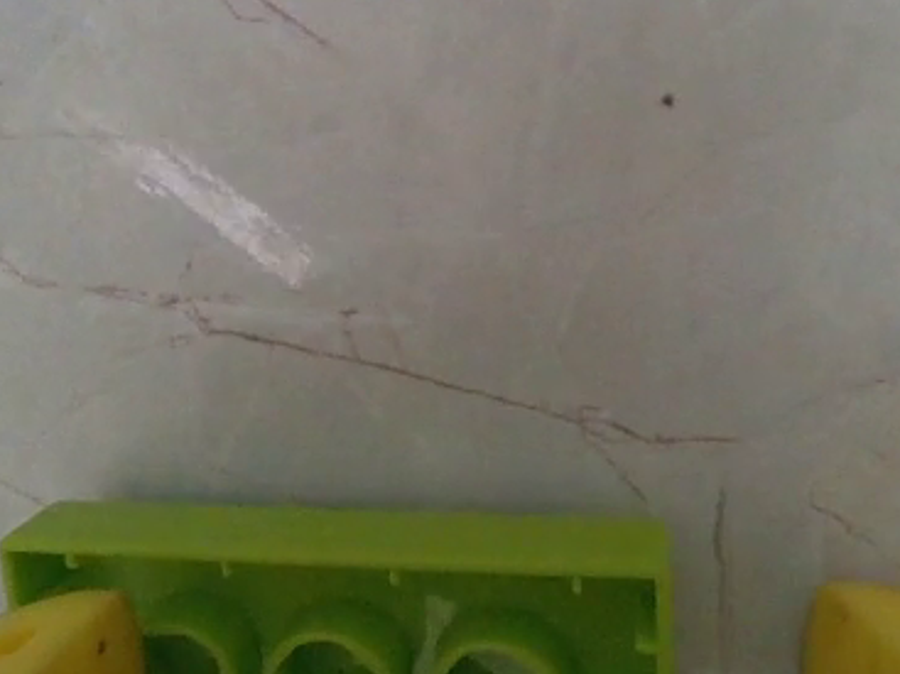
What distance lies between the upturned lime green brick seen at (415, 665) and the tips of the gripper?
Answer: 6 mm
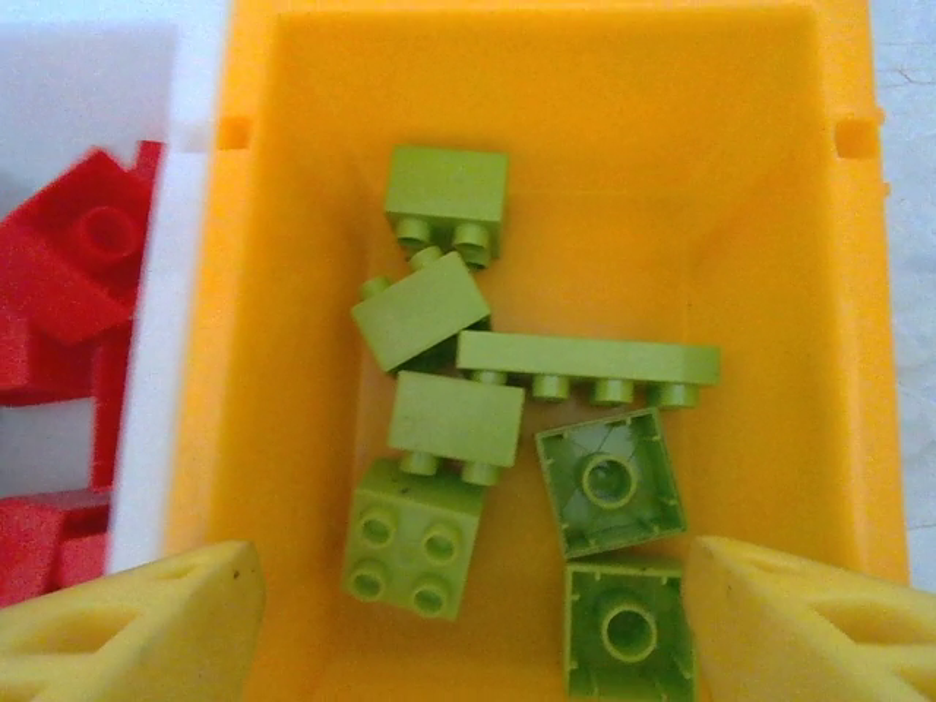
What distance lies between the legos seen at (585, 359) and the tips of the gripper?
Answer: 65 mm
